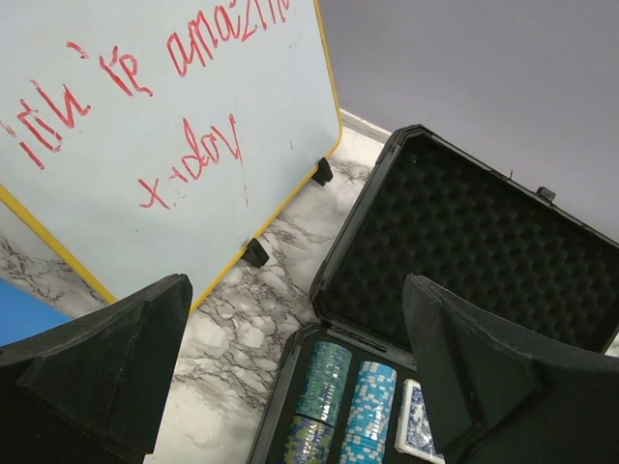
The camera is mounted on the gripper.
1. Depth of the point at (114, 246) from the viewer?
28.6 centimetres, roughly.
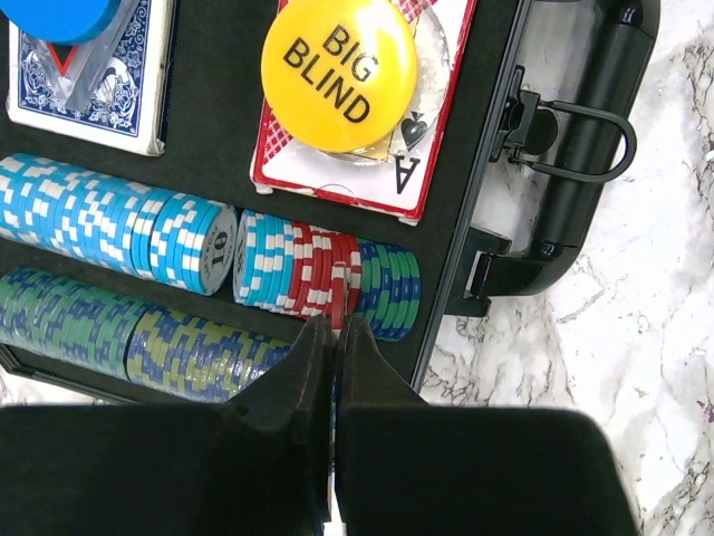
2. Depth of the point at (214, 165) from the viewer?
17.3 centimetres, roughly.
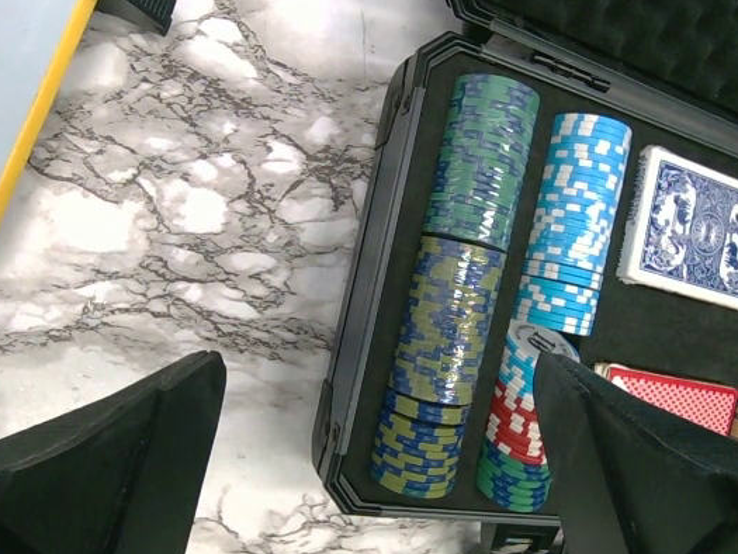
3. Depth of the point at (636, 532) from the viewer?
8.2 centimetres, roughly.
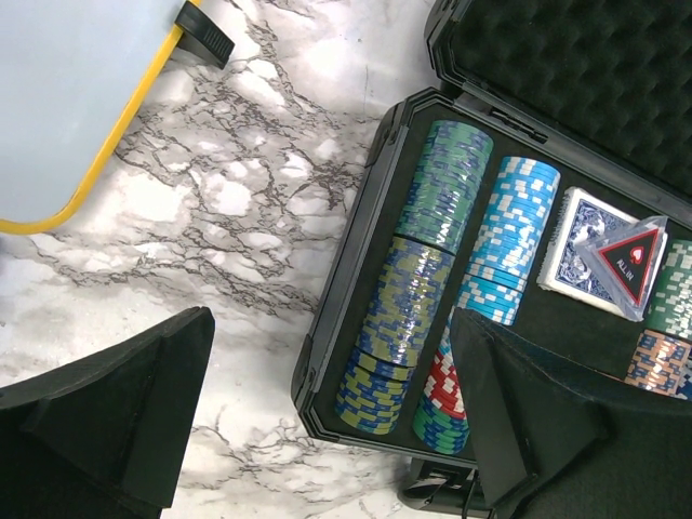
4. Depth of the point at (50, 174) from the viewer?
20.3 centimetres, roughly.
